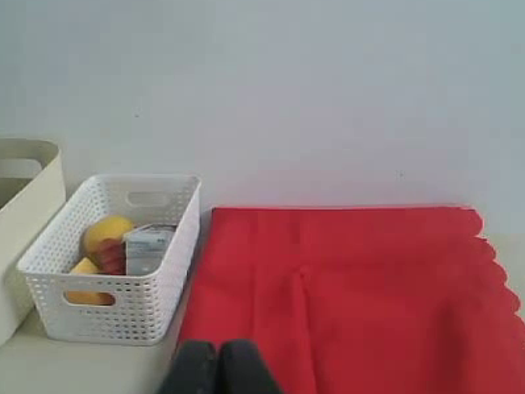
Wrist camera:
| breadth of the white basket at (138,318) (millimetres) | 179 |
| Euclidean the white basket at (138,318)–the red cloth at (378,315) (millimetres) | 234 |
